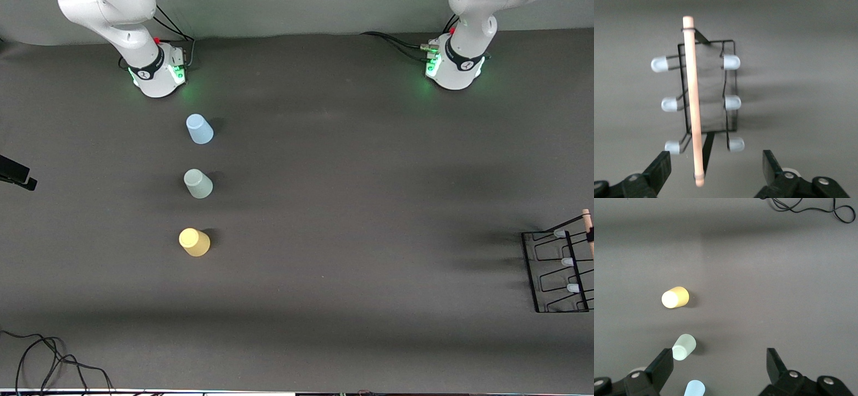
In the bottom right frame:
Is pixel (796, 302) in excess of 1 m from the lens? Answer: no
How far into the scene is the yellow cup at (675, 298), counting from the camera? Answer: 0.518 m
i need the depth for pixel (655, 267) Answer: 0.592 m
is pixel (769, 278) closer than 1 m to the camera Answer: yes
